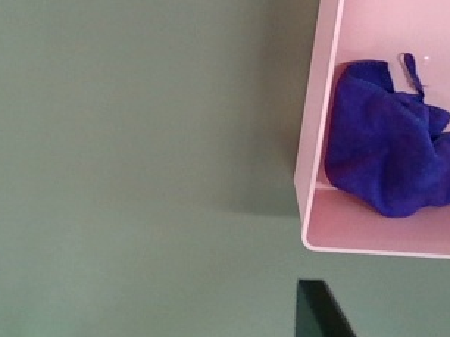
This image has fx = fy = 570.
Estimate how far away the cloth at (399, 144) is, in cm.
55.5
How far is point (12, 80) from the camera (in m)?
0.573
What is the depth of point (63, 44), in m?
0.560
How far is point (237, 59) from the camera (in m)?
0.562
